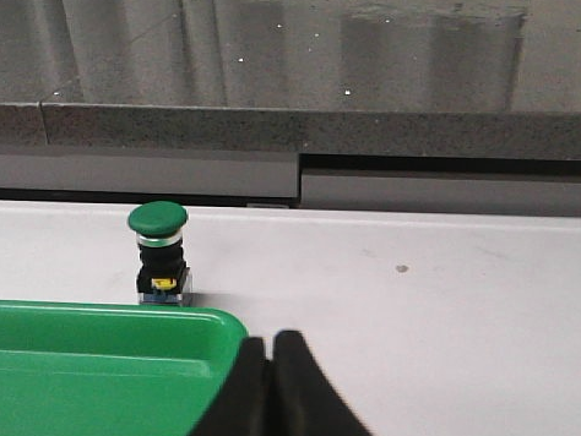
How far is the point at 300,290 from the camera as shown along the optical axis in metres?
0.443

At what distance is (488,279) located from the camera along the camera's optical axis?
0.457m

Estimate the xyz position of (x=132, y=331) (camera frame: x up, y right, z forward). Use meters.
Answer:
(-0.071, -0.098, 0.374)

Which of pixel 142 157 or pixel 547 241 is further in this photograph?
pixel 142 157

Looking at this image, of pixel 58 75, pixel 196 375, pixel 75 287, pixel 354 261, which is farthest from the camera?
pixel 58 75

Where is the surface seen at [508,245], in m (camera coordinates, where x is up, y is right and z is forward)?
(-0.022, 0.176, 0.501)

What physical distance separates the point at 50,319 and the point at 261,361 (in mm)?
316

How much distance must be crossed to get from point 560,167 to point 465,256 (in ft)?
0.425

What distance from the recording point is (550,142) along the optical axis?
1.630 feet

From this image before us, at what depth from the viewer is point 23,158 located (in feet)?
1.824

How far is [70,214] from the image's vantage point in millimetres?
545

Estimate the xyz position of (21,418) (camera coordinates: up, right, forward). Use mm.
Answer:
(-111, -149, 331)

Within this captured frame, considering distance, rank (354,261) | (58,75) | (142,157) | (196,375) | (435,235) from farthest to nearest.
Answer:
(58,75), (142,157), (435,235), (354,261), (196,375)

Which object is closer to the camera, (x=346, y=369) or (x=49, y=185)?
(x=346, y=369)

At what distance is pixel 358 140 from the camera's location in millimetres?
509

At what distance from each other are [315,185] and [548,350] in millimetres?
242

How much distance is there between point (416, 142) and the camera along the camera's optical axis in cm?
50.6

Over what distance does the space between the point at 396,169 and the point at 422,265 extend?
0.350 ft

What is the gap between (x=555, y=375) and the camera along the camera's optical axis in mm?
370

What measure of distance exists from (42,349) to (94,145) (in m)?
0.212

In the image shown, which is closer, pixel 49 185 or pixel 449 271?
pixel 449 271

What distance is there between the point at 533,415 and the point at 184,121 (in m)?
0.341

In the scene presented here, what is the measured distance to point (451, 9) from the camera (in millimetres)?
897
